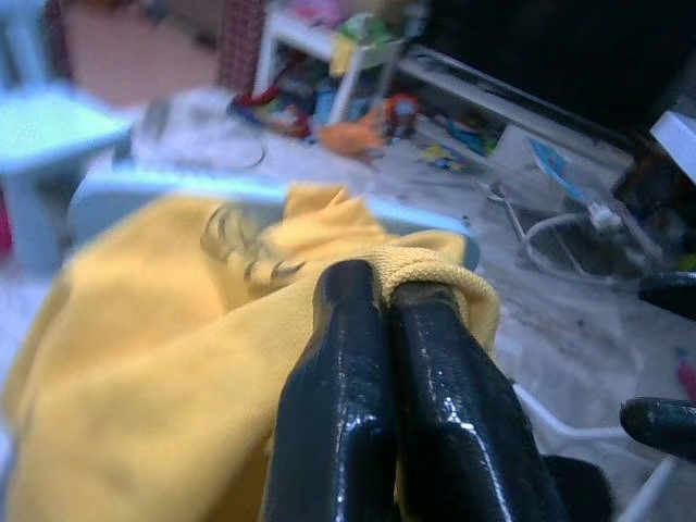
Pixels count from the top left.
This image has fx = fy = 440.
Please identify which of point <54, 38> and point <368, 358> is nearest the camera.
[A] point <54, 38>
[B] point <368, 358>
B
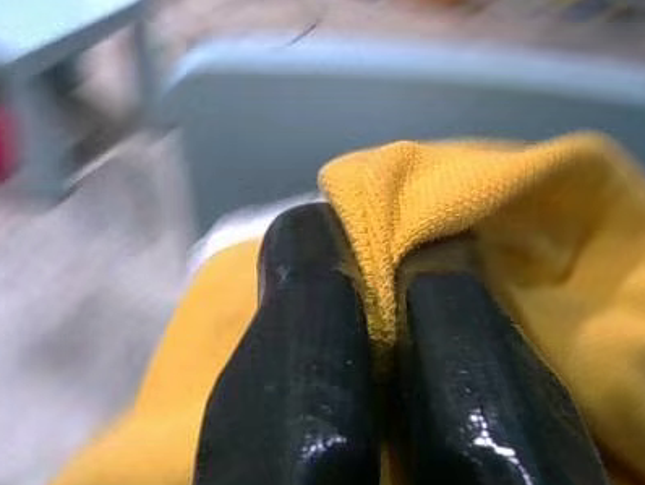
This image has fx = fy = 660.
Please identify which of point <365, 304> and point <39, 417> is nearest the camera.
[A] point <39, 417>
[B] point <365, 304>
B
